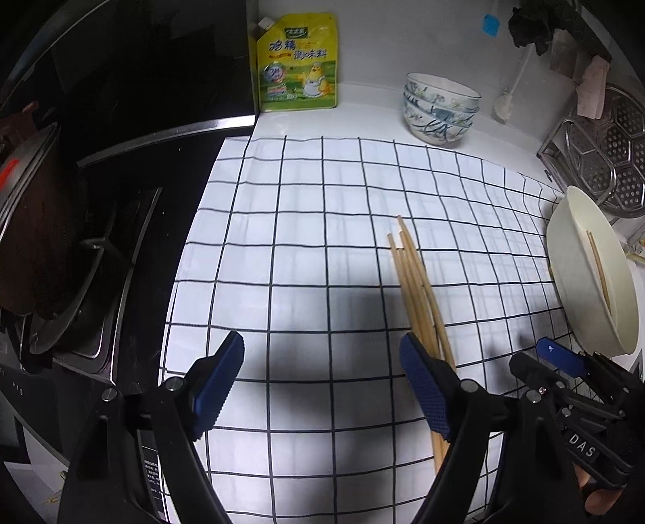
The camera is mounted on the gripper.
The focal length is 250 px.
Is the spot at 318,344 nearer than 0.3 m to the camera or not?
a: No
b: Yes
b
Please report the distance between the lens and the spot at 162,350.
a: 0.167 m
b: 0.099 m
a
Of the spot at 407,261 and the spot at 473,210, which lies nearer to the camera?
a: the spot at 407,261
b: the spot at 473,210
a
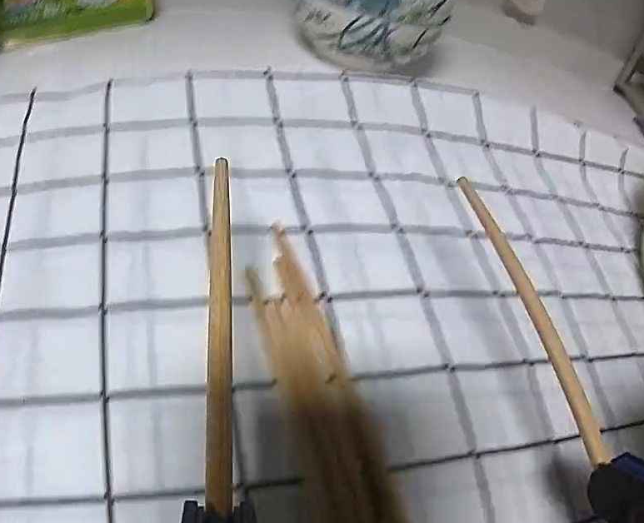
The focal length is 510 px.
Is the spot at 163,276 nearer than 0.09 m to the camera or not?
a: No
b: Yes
a
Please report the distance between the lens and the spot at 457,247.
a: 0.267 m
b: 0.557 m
a
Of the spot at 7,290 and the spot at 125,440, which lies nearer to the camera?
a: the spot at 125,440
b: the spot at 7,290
a
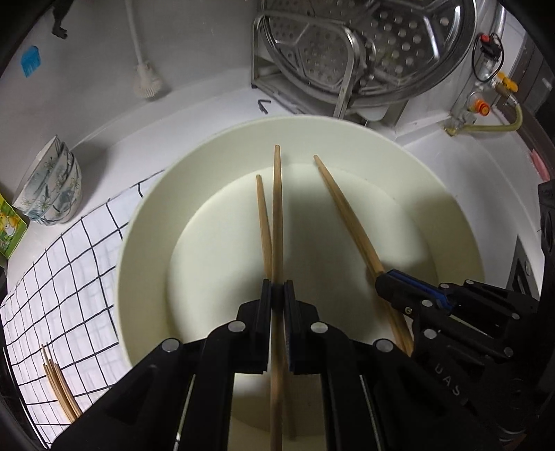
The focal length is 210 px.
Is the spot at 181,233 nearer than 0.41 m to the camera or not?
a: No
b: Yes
b
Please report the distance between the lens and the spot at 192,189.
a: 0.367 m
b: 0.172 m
b
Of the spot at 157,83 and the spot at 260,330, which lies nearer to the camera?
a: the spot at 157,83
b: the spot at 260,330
b
